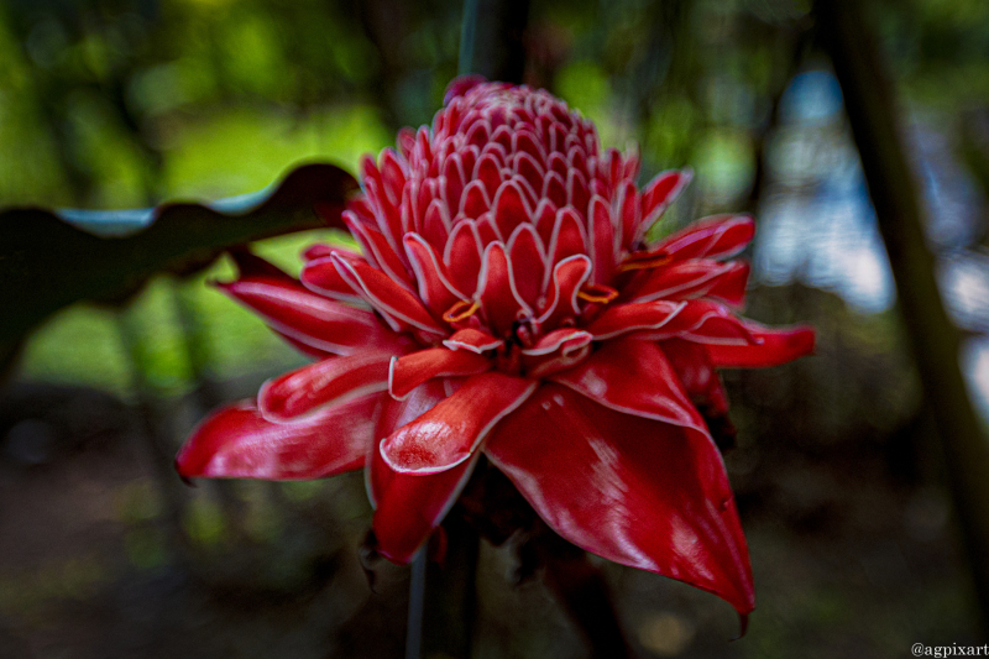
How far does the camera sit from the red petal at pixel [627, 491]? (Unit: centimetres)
It's about 14.5cm away.
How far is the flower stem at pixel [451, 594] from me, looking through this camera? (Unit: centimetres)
Depth: 16.9cm.
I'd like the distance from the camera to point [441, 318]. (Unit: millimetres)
182mm from the camera.
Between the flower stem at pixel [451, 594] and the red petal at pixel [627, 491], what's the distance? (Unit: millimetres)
~57mm
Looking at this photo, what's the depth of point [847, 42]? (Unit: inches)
Maybe 6.3in.
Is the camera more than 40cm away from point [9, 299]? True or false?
False.
